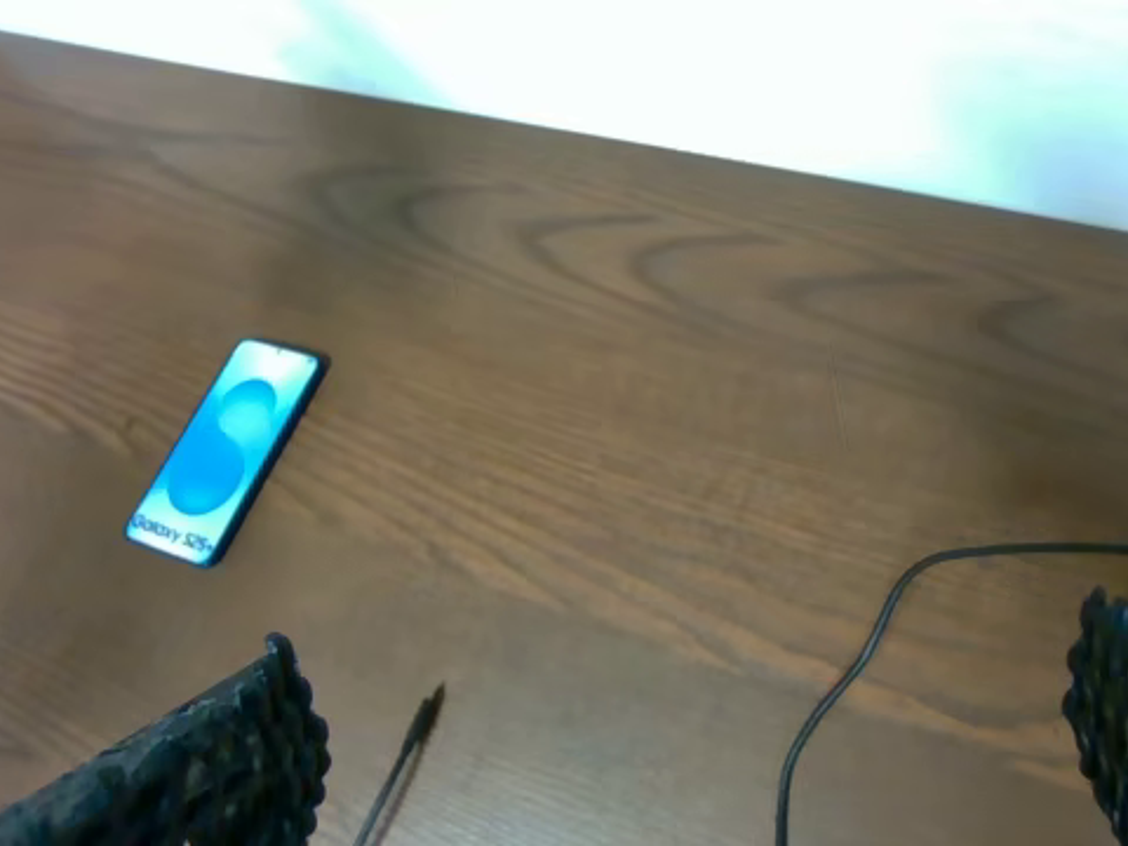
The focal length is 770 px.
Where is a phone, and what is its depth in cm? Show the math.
Position in the image: (189, 515)
Edges: (167, 552), (285, 346)
Span in pixels = √((285 - 167)² + (552 - 346)²) = 237 px
True span ≈ 15.6 cm
Depth = focal length × true span / span in pixels = 770 × 15.6 / 237 = 50.7 cm
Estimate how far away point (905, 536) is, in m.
0.440
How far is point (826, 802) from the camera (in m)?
0.389
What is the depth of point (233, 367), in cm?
54.0
